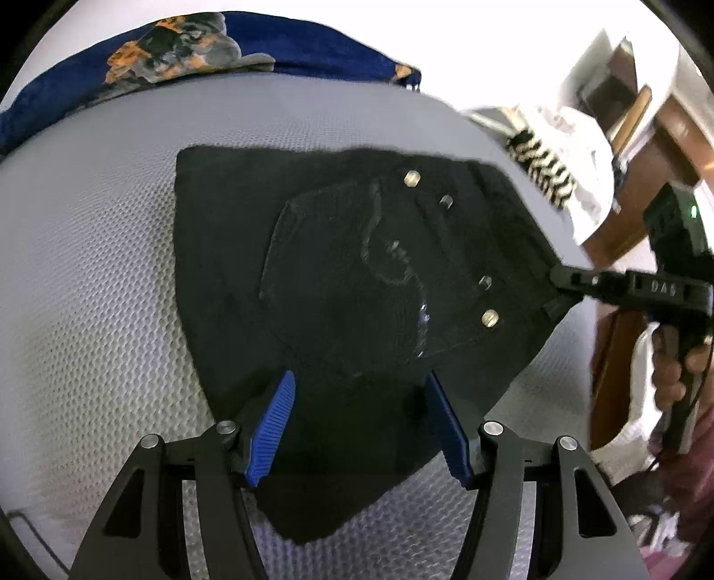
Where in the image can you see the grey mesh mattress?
[89, 290]

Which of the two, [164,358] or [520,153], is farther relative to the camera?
[520,153]

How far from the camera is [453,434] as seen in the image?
0.255ft

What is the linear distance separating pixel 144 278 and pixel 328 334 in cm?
11.8

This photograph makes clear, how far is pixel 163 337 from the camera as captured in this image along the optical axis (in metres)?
0.120

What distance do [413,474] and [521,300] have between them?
14.3 centimetres

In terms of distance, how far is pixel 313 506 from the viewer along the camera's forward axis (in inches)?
4.01

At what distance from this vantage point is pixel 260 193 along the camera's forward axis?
0.145 metres

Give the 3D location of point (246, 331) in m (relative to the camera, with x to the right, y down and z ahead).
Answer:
(-0.054, 0.014, 0.125)

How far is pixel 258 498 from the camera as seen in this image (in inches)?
3.78

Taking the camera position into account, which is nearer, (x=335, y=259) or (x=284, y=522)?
(x=284, y=522)

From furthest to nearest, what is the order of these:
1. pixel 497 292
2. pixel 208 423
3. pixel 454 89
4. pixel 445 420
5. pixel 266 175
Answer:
pixel 454 89 > pixel 497 292 > pixel 266 175 > pixel 208 423 > pixel 445 420

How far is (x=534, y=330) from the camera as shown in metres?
0.172

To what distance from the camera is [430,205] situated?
185 millimetres

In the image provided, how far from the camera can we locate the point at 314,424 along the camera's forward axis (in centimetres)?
12.0

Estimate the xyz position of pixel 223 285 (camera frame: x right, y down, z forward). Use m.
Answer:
(-0.067, -0.008, 0.127)

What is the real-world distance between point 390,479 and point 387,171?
196 mm

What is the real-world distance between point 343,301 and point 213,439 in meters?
0.098

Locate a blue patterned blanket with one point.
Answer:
(222, 40)
